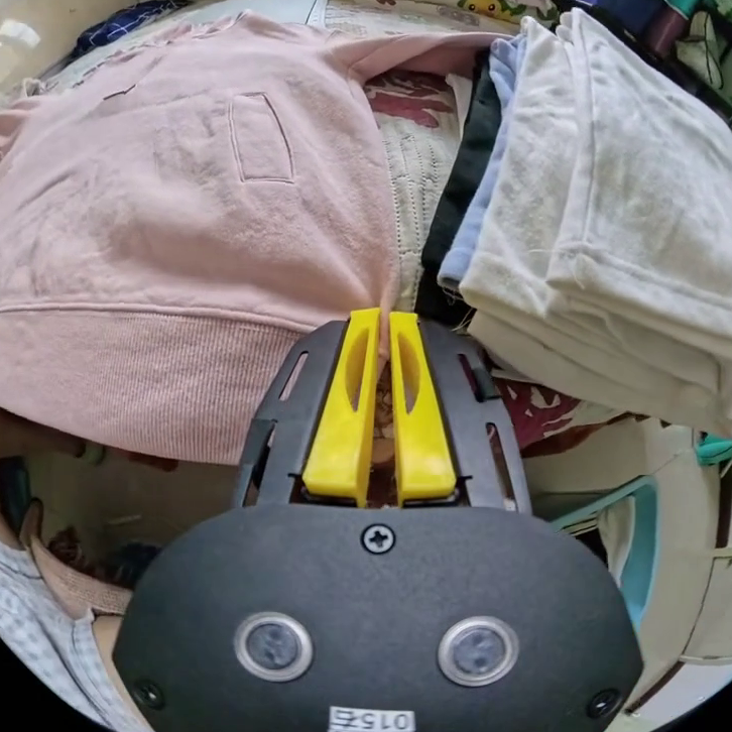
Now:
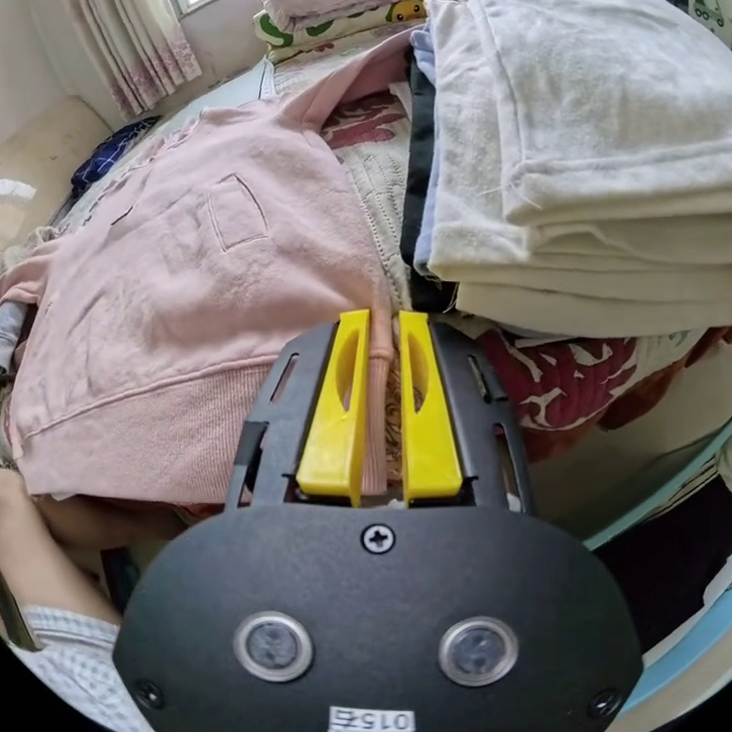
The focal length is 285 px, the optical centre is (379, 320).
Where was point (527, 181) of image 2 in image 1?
[580, 261]
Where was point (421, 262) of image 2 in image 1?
[449, 277]
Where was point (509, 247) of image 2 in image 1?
[533, 299]
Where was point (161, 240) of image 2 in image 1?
[157, 134]
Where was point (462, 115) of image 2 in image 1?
[531, 155]
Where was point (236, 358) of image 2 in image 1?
[233, 308]
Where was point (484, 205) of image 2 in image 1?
[522, 250]
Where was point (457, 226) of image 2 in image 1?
[498, 262]
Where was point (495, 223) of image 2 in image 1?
[528, 272]
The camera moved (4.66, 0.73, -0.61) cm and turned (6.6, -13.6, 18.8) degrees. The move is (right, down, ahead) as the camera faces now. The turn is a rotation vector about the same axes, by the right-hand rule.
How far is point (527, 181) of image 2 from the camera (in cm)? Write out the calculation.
Match in image 1: (580, 261)
Lens distortion: too large to triangulate
Depth by eye ~ 10.0 cm
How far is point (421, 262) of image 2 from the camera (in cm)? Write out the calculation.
Match in image 1: (449, 277)
Lens distortion: small
With the camera's turn undone = (449, 277) rotated by (-6.6, 13.6, -18.8) degrees = (510, 274)
Disparity in x = 510 - 421 = 89 px
Pixels from centre = 510 - 379 = 131 px
Depth = (focal length * move right - pixels from centre * move ahead) / disparity = (285 * 4.66 - 131 * (-0.61)) / 89 = (1328.1 - (-79.91)) / 89 = 1408.01 / 89 = 15.8 cm
